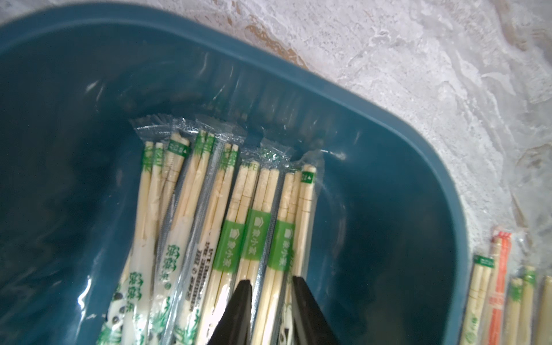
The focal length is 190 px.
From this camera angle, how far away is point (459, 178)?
0.149 m

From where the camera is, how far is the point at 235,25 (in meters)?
0.119

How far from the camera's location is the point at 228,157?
10.7 centimetres

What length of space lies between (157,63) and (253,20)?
84mm

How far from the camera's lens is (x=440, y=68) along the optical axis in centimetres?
14.6

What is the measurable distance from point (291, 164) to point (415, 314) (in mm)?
83

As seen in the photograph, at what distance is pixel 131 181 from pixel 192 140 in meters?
0.038

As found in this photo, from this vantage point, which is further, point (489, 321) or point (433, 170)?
point (489, 321)

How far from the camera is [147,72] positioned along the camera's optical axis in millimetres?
69

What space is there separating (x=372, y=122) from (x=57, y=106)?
0.343 ft

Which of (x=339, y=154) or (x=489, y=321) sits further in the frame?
(x=489, y=321)

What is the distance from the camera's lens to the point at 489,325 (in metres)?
0.149

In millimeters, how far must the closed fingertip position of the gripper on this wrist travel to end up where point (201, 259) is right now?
39

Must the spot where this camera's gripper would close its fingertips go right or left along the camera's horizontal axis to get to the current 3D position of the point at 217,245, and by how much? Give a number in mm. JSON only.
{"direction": "left", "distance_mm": 29}

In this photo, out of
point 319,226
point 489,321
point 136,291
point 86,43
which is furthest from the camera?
point 489,321

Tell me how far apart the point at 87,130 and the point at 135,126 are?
21 millimetres

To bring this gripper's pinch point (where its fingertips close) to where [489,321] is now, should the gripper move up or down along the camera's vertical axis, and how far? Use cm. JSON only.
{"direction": "down", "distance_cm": 5.4}

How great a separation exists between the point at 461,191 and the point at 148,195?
21.5 cm

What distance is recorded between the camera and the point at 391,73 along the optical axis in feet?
0.454

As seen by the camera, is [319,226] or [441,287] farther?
[319,226]

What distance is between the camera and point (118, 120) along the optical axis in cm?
8.7

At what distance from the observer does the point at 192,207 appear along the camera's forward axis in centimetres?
10.2

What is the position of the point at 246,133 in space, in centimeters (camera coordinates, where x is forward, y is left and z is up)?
(10.7, 1.4, 2.2)

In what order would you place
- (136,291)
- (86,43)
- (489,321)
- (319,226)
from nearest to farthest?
(86,43) < (136,291) < (319,226) < (489,321)

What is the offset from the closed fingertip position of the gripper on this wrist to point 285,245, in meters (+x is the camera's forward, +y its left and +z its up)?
(0.014, -0.008, 0.014)

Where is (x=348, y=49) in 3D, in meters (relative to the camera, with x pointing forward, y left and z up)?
(0.133, -0.053, 0.081)

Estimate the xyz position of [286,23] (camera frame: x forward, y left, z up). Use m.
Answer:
(0.125, -0.010, 0.093)
